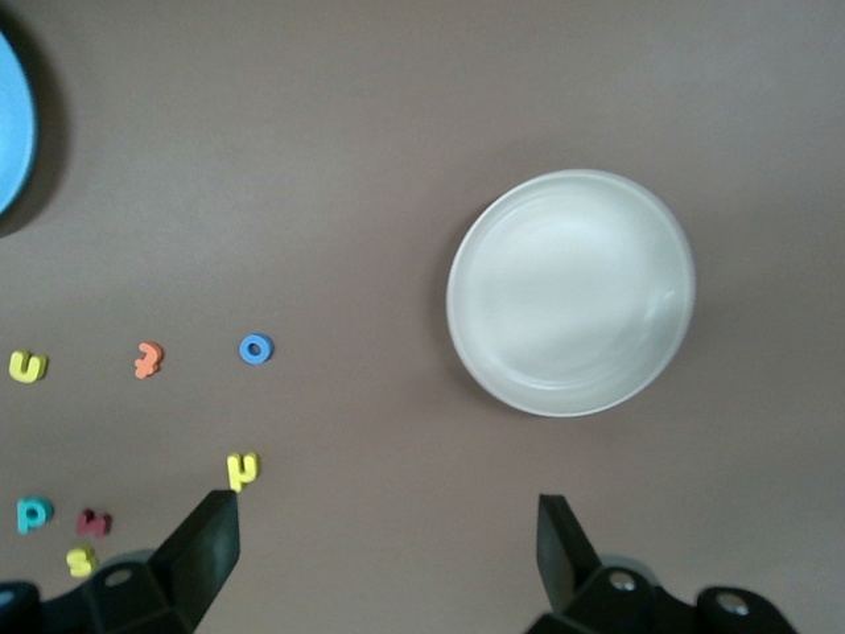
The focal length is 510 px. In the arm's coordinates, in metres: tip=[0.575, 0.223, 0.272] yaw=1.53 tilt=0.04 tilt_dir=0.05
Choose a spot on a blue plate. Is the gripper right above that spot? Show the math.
Blue plate: at (24, 148)
Going straight down, the gripper lands at: (408, 338)
Offset right in the image ≈ -0.286 m
Offset up in the image ≈ 0.155 m
Image right, in the arm's axes = (cos(yaw), sin(yaw)) = (cos(1.53), sin(1.53)) = (0.041, 0.999)
Image up, in the arm's axes = (-sin(yaw), cos(yaw)) = (-0.999, 0.041)
Move = offset right * image right + offset up * image up = -0.286 * (0.041, 0.999) + 0.155 * (-0.999, 0.041) = (-0.167, -0.279) m
New position = tip + move = (0.575, 0.223) + (-0.167, -0.279) = (0.408, -0.056) m
Length of the move = sqrt((-0.167)^2 + (-0.279)^2) = 0.325 m
Lined up (within 0.02 m)? 0.325 >= 0.02, so no
